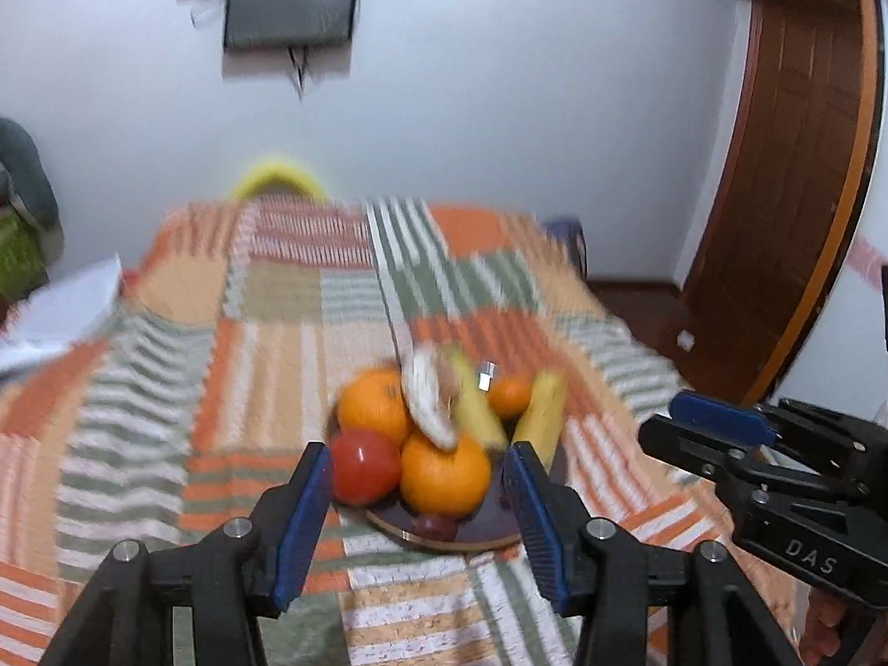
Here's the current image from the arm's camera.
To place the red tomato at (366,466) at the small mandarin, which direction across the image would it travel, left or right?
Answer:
Right.
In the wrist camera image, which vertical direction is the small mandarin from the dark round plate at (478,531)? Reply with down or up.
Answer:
Up.
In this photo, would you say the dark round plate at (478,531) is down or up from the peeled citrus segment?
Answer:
Down.
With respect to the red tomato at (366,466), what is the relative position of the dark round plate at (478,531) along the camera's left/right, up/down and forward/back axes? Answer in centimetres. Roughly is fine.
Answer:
Right: 7cm, down: 5cm, forward: 2cm.
